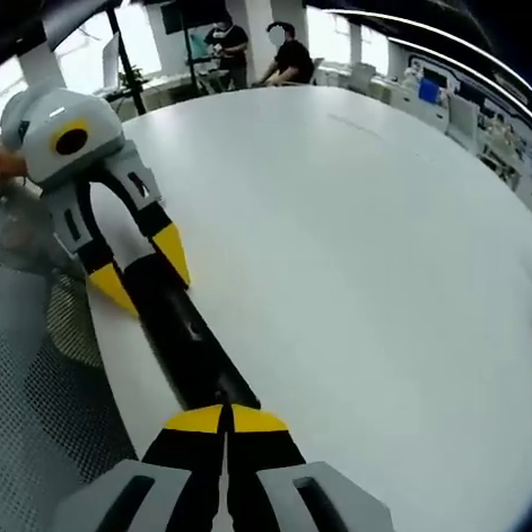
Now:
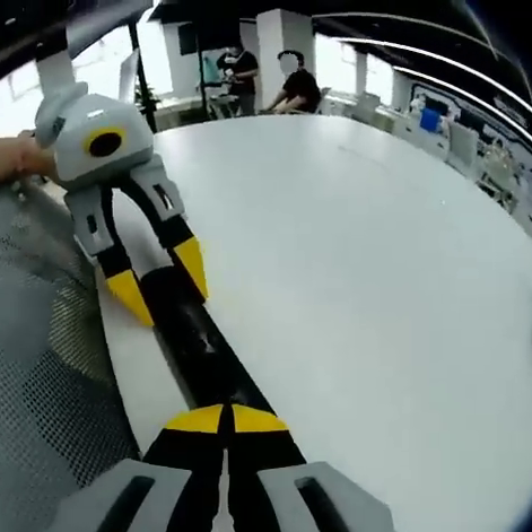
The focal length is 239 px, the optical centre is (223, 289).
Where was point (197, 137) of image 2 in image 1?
[185, 114]
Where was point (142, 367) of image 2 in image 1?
[131, 360]
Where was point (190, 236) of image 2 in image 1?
[168, 223]
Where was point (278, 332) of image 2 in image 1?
[268, 318]
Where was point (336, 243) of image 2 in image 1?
[330, 219]
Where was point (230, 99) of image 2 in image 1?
[221, 74]
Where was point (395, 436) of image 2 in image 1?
[391, 428]
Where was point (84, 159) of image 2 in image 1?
[52, 159]
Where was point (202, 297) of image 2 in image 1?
[185, 284]
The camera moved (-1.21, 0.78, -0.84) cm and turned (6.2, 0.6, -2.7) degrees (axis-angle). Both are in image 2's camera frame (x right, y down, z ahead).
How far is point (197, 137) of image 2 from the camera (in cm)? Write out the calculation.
Match in image 1: (185, 114)
Lens distortion: too large to triangulate
Depth ≈ 54.3 cm
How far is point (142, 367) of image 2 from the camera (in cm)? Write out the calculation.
Match in image 1: (131, 360)
Lens distortion: too large to triangulate
Depth ≈ 15.8 cm
